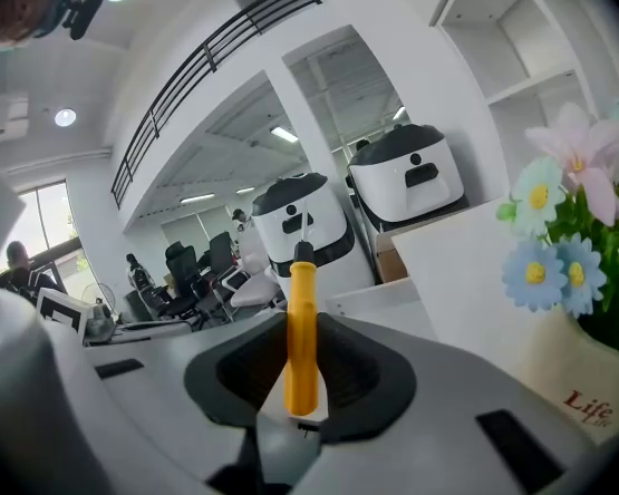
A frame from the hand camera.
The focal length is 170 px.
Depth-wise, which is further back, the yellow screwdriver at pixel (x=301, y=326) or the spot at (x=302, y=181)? The spot at (x=302, y=181)
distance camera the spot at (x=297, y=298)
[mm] About 111 millimeters
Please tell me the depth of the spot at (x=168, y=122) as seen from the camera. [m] About 1.797 meters
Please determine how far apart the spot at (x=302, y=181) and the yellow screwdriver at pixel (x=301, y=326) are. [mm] About 839 millimeters
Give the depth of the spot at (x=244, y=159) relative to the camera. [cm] About 365.8 centimeters
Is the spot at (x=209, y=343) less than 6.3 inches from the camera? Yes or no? Yes
